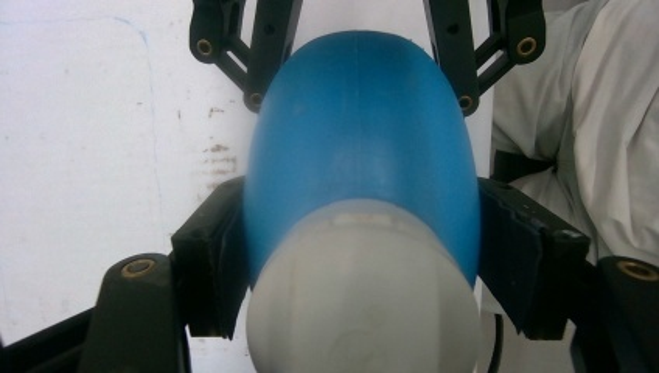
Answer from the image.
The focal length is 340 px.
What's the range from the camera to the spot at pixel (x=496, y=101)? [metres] 0.413
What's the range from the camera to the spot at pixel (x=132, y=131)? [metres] 0.310
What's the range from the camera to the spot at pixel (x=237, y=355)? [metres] 0.332
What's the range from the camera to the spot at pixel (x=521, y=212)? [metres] 0.075
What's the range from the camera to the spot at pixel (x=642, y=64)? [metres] 0.342
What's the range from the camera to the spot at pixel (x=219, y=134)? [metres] 0.304
